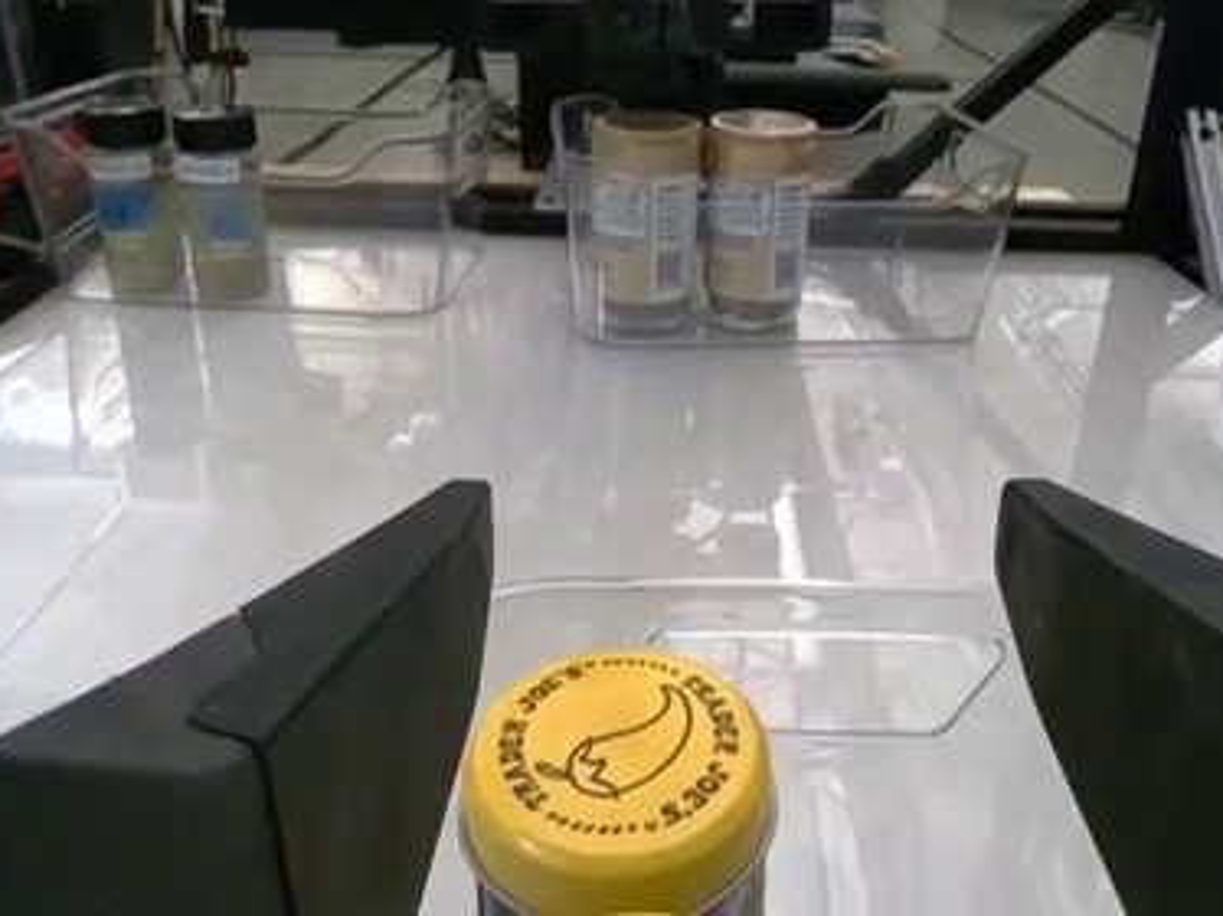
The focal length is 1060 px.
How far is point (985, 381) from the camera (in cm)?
56.3
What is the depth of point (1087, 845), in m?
0.29
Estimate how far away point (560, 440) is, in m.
0.49
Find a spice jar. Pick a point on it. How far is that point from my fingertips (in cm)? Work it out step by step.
Where the fingertips would meet: at (751, 523), depth: about 11.0 cm
Spice jar: at (763, 142), depth: about 55.9 cm
Forward = object depth - fingertip depth = 55.9 - 11.0 = 44.9 cm
Right of the fingertips: about 4.8 cm
Down from the fingertips: about -12.2 cm
Total distance = sqrt(forward^2 + right^2 + down^2) = sqrt(44.9^2 + 4.8^2 + (-12.2)^2) = 46.8 cm
